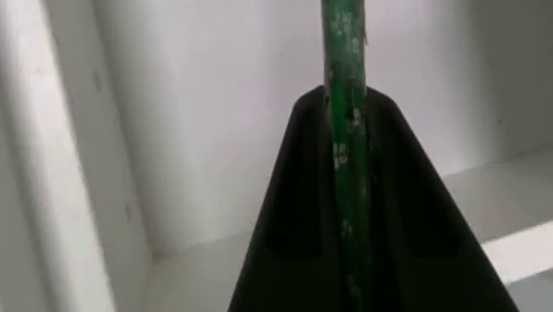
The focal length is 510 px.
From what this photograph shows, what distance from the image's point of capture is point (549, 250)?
0.19m

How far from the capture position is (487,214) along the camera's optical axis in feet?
0.72

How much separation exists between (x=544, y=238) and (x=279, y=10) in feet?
0.64

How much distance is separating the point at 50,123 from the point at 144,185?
0.14 metres

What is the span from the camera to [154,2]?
0.965 ft

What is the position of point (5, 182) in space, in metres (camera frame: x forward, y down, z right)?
(0.151, 0.007, -0.078)

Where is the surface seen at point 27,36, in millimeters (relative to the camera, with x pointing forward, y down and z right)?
(164, -39, -80)

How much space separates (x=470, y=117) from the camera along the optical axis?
0.32 metres

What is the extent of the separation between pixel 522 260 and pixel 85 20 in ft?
0.74

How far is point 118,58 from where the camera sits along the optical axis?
11.51 inches

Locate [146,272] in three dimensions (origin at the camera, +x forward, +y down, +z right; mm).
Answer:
(255, 56, -63)

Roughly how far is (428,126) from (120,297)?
0.21 metres

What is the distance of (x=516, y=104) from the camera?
32.4cm

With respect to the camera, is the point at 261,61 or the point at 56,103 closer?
the point at 56,103

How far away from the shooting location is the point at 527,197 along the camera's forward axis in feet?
0.75

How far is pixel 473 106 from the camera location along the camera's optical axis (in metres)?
0.32

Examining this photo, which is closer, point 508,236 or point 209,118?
point 508,236

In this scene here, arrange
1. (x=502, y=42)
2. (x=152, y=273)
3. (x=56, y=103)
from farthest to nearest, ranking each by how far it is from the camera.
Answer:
(x=502, y=42) → (x=152, y=273) → (x=56, y=103)

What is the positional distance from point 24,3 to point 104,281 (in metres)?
0.10

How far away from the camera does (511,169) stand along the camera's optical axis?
0.961 ft

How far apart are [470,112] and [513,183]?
0.242 ft

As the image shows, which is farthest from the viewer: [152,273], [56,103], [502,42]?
[502,42]

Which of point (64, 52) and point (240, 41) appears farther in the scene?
point (240, 41)
